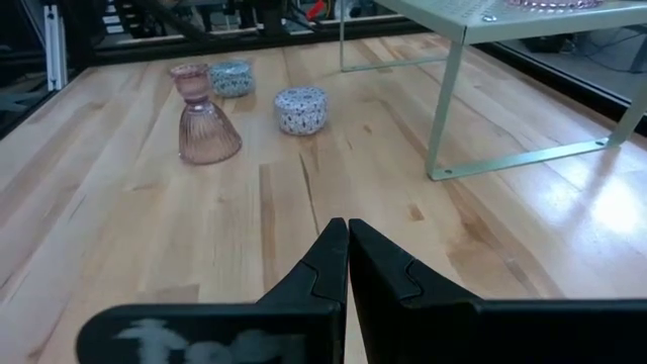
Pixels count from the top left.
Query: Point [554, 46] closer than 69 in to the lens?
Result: no
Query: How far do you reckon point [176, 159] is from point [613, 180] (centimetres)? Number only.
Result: 42.7
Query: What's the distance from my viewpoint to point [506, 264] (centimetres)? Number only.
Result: 23.0
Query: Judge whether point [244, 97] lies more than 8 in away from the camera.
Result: yes
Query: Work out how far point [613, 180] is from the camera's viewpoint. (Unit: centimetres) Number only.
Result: 29.5
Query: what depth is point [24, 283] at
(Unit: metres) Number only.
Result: 0.236
